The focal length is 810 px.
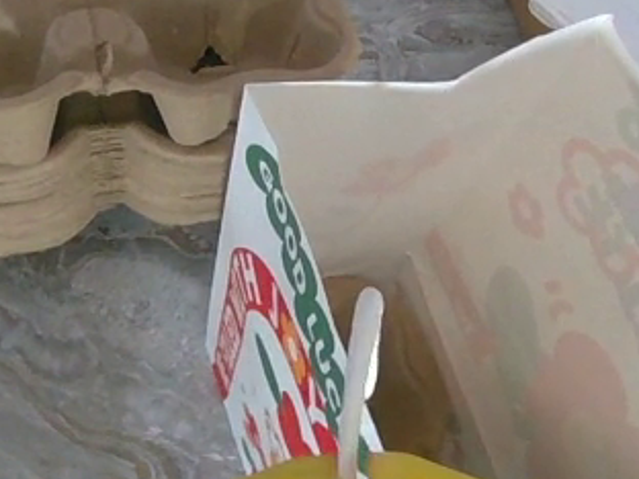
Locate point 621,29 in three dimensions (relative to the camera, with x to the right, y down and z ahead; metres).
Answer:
(0.185, -0.128, 0.480)

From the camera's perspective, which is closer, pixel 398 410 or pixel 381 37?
pixel 398 410

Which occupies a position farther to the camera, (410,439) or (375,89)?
(410,439)

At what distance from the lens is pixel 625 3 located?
49.8 centimetres

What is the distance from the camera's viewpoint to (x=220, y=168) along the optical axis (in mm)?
359

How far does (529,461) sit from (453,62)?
0.278m

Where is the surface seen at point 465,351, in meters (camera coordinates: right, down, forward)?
(0.069, 0.052, 0.378)

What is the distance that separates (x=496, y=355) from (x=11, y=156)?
216 millimetres

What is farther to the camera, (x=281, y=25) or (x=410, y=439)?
(x=410, y=439)

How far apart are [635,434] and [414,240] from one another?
137 millimetres

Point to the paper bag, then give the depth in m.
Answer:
(574, 297), 0.280 m

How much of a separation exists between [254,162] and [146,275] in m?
0.259

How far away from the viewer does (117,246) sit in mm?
450

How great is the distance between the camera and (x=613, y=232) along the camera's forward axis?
0.250 m

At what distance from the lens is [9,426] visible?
410 mm

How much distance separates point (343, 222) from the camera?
31.4cm

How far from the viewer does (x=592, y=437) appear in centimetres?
29.5

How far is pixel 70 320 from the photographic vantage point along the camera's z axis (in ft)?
1.421
